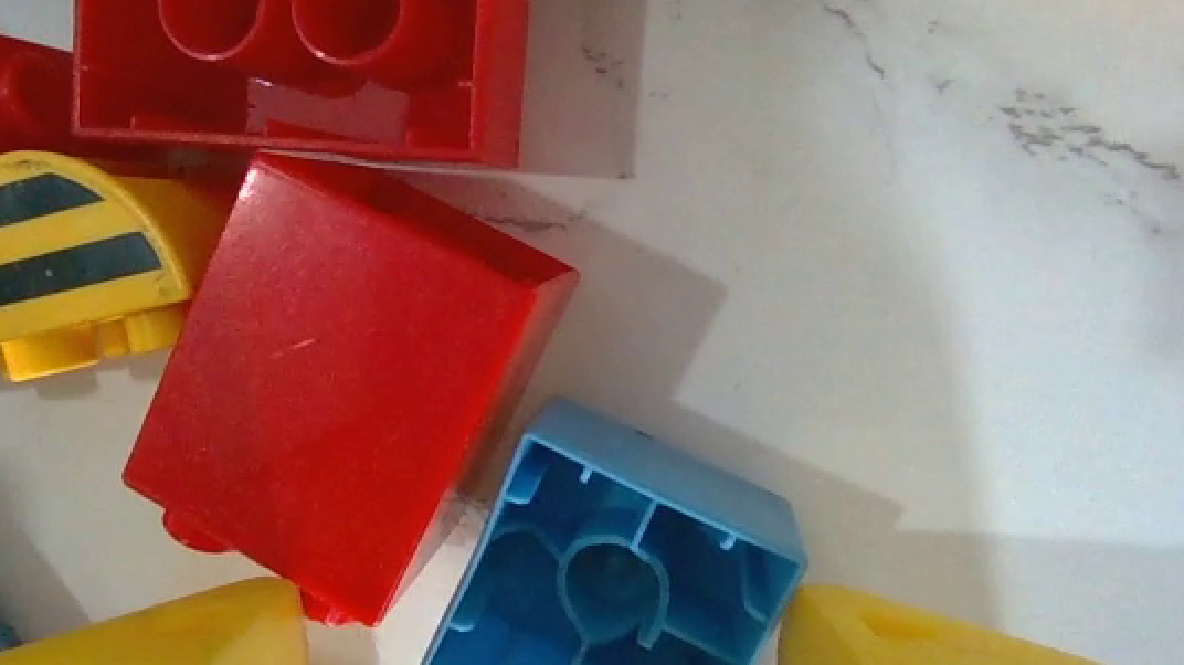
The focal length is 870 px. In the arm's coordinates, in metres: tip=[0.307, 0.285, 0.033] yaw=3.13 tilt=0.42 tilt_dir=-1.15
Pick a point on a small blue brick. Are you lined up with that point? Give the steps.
Small blue brick: pixel (630, 582)
Spot straight below the gripper: (559, 594)
Gap right in the picture ≈ 0.009 m
Gap up in the picture ≈ 0.001 m
Picture right, in the arm's axes = (cos(yaw), sin(yaw)) = (cos(3.13), sin(3.13)) = (-1.000, 0.012)
Picture up, in the arm's axes = (-sin(yaw), cos(yaw)) = (-0.012, -1.000)
Move = gap right × picture right + gap up × picture up = 0.009 × (-1.000, 0.012) + 0.001 × (-0.012, -1.000) = (-0.009, -0.001) m
New position = tip + move = (0.307, 0.285) + (-0.009, -0.001) = (0.298, 0.284) m
Distance to move = √((-0.009)² + (-0.001)²) = 0.009 m
Lined up (within 0.02 m)? 0.009 < 0.02, so yes
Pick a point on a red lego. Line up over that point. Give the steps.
Red lego: pixel (370, 328)
Spot straight below the gripper: (559, 594)
Gap right in the picture ≈ -0.014 m
Gap up in the picture ≈ 0.033 m
Picture right, in the arm's axes = (cos(yaw), sin(yaw)) = (cos(3.13), sin(3.13)) = (-1.000, 0.012)
Picture up, in the arm's axes = (-sin(yaw), cos(yaw)) = (-0.012, -1.000)
Move = gap right × picture right + gap up × picture up = -0.014 × (-1.000, 0.012) + 0.033 × (-0.012, -1.000) = (0.014, -0.033) m
New position = tip + move = (0.307, 0.285) + (0.014, -0.033) = (0.321, 0.252) m
Distance to move = √(0.014² + (-0.033)²) = 0.036 m
Lined up to begin with (within 0.02 m)? 0.036 ≥ 0.02, so no
